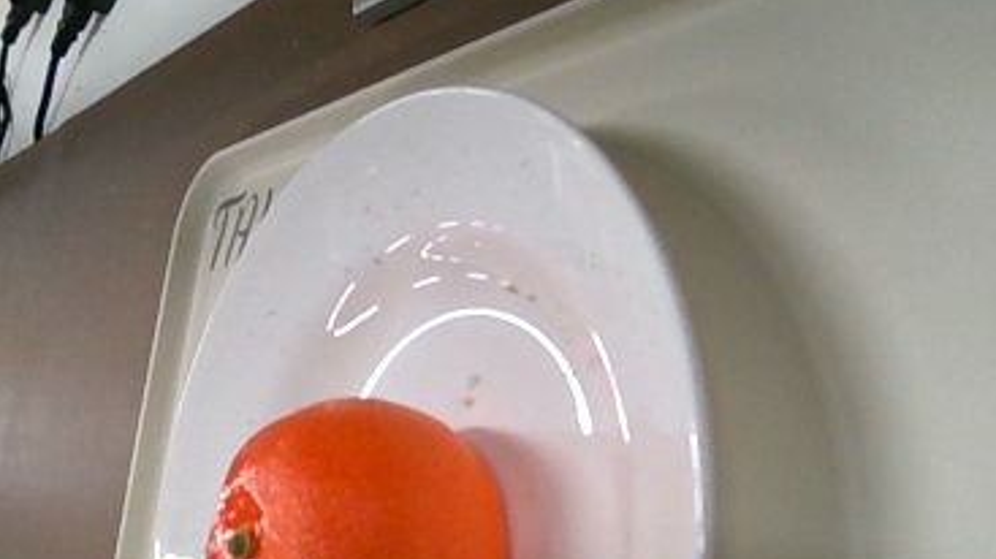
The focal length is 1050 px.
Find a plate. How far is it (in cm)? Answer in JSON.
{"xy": [457, 267], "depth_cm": 29.4}
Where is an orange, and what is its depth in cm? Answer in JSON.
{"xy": [362, 527], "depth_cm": 22.4}
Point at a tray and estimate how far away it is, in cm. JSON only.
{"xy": [910, 118], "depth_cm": 19.7}
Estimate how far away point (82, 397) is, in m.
0.559
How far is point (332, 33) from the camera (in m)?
0.405
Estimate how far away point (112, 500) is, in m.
0.493
